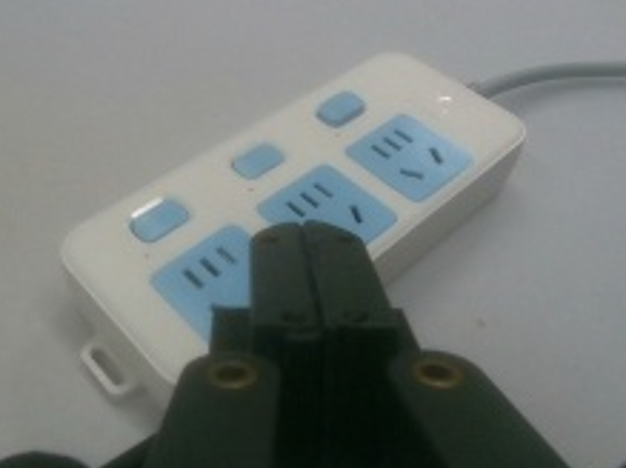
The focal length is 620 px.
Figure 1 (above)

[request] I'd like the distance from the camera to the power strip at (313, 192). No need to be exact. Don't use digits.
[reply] Eight inches.
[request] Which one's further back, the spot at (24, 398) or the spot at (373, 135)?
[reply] The spot at (373, 135).
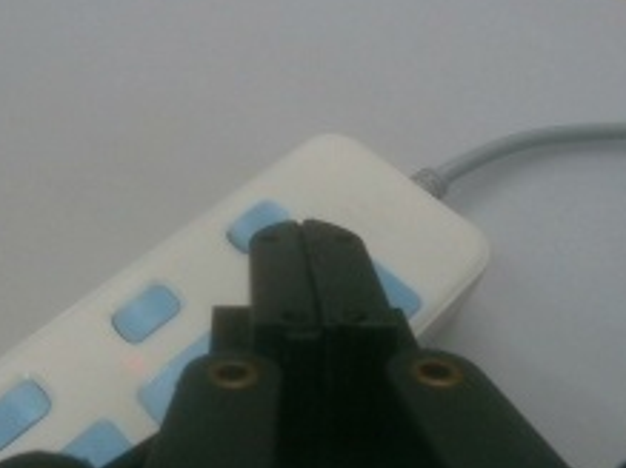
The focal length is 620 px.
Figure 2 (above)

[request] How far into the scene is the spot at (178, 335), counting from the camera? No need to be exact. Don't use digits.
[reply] Seven inches.
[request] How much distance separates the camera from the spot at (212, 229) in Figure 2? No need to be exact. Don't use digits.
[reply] Seven inches.
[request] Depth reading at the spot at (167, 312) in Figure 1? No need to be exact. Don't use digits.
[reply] Seven inches.
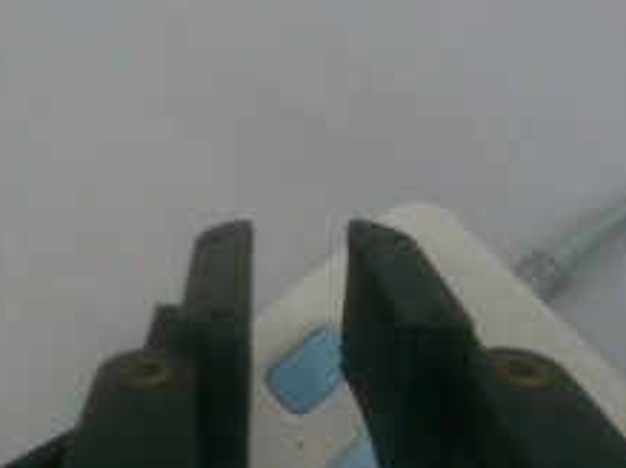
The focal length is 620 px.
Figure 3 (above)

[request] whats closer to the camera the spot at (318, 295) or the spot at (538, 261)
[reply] The spot at (318, 295).
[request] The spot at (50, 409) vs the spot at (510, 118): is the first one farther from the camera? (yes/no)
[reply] No.
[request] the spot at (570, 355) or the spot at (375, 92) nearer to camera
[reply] The spot at (570, 355).
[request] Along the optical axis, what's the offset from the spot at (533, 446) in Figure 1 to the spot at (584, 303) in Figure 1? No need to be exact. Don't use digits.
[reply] Seven inches.
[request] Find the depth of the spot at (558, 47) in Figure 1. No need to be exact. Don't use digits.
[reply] Thirteen inches.
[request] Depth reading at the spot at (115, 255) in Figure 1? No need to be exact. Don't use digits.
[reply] Seven inches.
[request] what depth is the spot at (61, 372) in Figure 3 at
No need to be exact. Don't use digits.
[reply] Six inches.
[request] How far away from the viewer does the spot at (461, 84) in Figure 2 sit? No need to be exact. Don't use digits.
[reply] Eleven inches.
